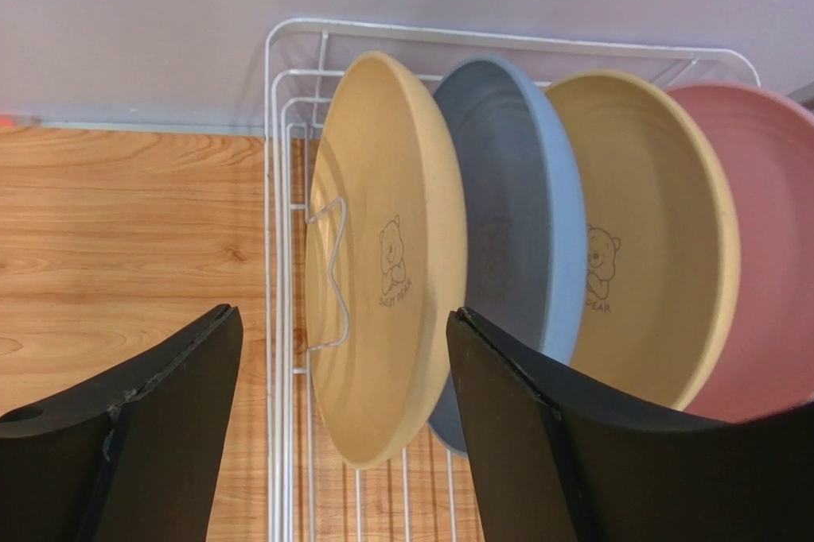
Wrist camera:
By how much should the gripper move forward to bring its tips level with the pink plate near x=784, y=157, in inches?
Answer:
4 in.
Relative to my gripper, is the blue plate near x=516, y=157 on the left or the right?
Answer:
Right.
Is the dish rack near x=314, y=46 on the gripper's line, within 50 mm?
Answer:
Yes.
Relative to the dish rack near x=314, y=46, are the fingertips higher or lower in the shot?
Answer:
Lower.
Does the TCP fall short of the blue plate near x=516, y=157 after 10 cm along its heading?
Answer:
No.
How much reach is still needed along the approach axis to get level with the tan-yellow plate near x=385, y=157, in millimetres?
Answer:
107 mm.
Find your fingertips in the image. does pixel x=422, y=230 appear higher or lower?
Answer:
Higher.
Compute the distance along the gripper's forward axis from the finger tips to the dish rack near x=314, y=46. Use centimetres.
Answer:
20 cm.
